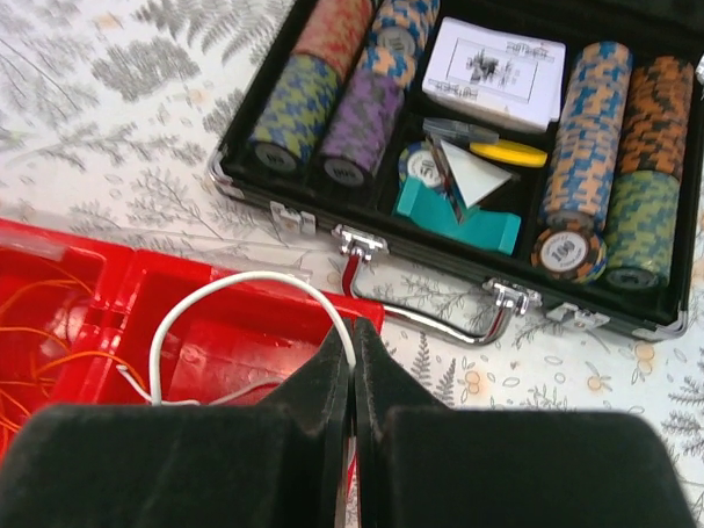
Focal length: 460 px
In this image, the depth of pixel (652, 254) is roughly 26.0 cm.
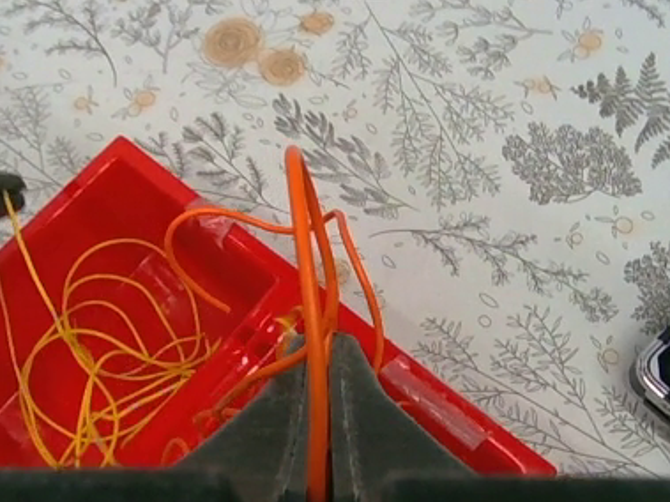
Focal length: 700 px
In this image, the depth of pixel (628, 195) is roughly 36.9 cm.
